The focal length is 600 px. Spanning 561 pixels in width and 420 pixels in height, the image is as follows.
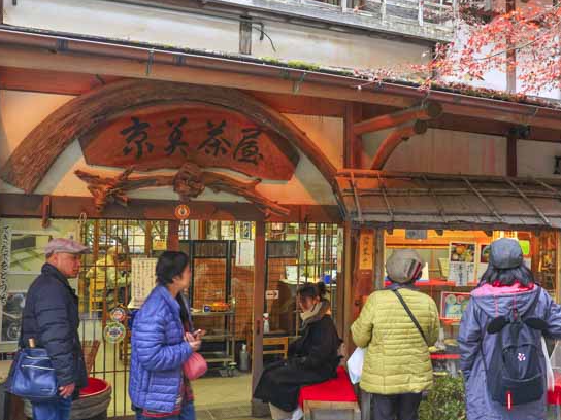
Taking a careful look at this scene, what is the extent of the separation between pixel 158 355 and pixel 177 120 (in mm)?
3457

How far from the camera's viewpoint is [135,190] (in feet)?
24.5

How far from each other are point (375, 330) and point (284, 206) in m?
2.90

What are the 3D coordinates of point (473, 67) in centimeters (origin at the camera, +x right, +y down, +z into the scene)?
(319, -236, 970)

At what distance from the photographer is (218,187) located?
770cm

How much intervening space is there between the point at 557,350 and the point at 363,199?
282 cm

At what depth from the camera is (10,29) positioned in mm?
5318

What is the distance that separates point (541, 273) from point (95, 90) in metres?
6.68

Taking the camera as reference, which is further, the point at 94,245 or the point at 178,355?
the point at 94,245

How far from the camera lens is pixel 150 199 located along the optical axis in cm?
754

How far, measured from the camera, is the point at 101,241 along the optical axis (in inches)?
299

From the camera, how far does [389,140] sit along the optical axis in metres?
7.92

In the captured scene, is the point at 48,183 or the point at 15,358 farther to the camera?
the point at 48,183

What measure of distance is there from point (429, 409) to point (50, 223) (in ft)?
15.8

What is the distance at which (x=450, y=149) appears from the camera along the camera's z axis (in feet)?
29.7

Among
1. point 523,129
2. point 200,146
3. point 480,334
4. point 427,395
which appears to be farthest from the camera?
point 523,129

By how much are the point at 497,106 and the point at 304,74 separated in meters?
2.57

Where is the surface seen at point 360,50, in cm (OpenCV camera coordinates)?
(122, -242, 902)

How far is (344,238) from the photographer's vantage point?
8503 millimetres

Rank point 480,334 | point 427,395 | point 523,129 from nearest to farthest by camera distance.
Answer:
point 480,334
point 427,395
point 523,129

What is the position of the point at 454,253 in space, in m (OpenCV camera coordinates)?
(2.51, 0.63, 8.52)

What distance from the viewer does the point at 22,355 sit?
5215 mm

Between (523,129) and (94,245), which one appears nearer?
(94,245)
